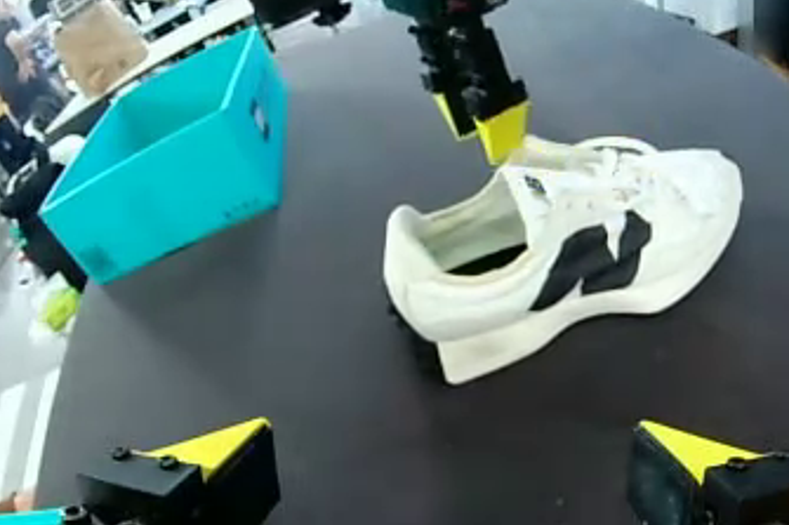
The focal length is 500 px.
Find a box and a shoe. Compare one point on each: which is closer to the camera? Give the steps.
Box: at (97, 45), depth ≈ 166.2 cm
Shoe: at (606, 227), depth ≈ 30.6 cm
Compare the depths: 30.6 < 166.2
Closer: shoe
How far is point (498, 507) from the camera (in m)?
0.272
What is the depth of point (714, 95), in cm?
52.0
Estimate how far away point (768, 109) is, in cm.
48.0
